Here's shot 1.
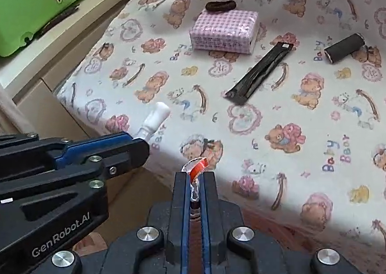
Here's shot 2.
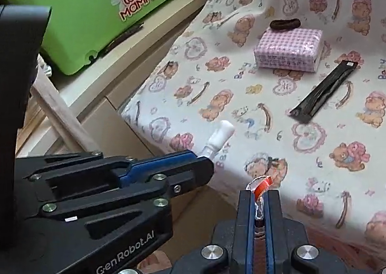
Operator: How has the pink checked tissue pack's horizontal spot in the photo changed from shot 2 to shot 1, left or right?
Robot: left
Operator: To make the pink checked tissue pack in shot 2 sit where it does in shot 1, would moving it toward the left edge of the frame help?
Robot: yes
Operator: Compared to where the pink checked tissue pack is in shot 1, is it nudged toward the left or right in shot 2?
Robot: right
